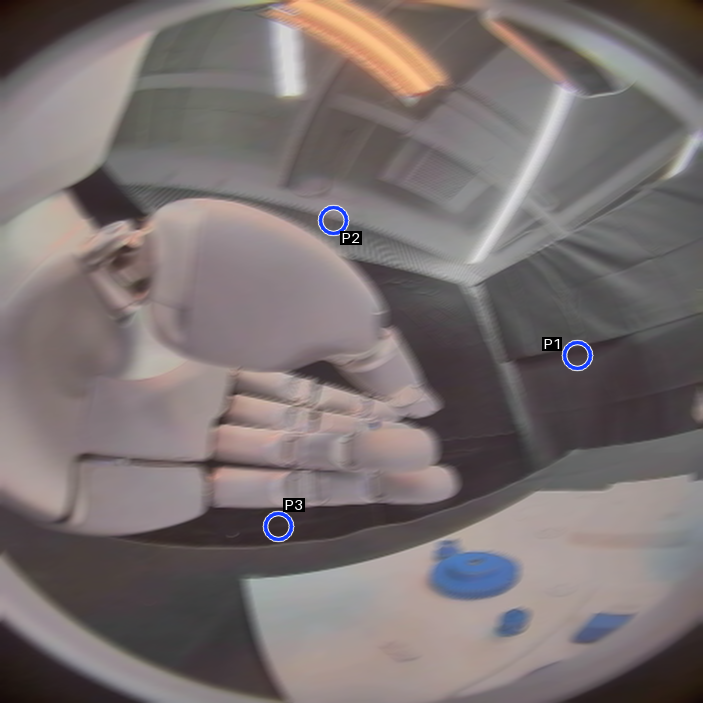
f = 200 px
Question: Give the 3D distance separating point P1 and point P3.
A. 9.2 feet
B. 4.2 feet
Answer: B.

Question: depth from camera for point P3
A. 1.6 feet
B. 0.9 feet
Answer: A.

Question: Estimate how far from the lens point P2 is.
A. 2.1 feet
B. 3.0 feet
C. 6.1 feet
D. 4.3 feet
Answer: D.

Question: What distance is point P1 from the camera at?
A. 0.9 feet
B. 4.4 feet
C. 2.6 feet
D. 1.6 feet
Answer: C.

